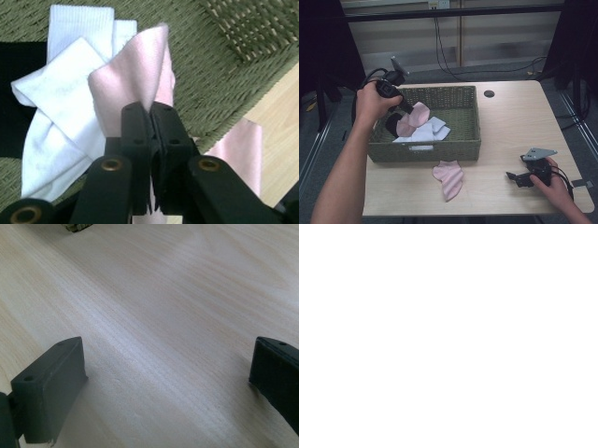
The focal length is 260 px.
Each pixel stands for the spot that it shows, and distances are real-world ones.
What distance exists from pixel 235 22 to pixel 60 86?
8.62 inches

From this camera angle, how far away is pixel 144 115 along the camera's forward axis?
10.9 cm

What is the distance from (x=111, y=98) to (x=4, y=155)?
17.9 cm

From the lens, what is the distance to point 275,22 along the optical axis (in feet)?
0.910

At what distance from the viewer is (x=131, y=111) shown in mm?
106

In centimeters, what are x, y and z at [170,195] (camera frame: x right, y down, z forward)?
(0.7, 2.7, 8.5)

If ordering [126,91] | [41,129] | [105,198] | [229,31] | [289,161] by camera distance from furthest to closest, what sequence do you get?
1. [289,161]
2. [229,31]
3. [41,129]
4. [126,91]
5. [105,198]

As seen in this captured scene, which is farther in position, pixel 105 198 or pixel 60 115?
pixel 60 115

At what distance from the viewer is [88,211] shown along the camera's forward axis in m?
0.054

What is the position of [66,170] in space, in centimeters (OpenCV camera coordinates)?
(-8.5, 6.0, 25.7)

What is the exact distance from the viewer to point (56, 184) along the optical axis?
260 millimetres

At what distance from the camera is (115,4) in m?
0.303

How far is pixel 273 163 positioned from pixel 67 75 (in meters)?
0.300

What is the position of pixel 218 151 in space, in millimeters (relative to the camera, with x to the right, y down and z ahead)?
(87, 51, 343)

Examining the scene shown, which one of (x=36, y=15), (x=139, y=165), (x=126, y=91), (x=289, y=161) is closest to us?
(x=139, y=165)

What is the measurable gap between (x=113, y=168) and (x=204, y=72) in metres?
0.288

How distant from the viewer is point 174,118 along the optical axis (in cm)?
9.9

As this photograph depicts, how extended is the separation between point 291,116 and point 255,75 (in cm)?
15.5

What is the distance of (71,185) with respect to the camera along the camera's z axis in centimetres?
27.8

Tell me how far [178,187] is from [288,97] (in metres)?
0.360

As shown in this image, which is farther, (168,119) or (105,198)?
(168,119)

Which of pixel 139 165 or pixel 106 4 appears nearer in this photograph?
pixel 139 165

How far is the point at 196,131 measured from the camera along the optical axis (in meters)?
0.251
